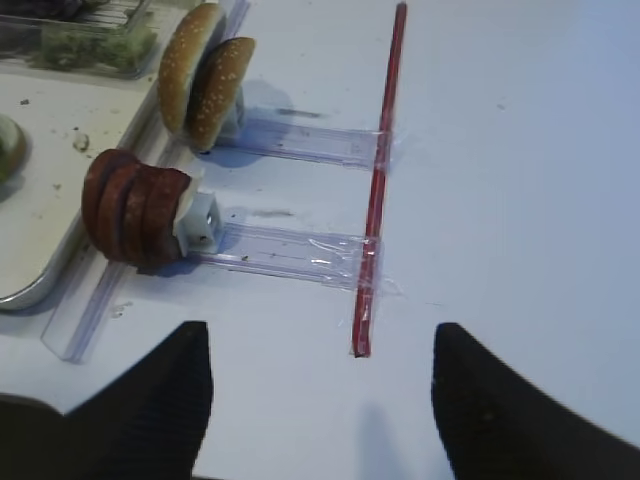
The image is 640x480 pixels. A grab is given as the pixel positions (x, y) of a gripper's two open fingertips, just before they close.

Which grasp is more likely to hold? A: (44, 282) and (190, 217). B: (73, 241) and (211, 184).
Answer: B

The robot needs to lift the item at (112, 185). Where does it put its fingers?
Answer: [[80, 244], [221, 191]]

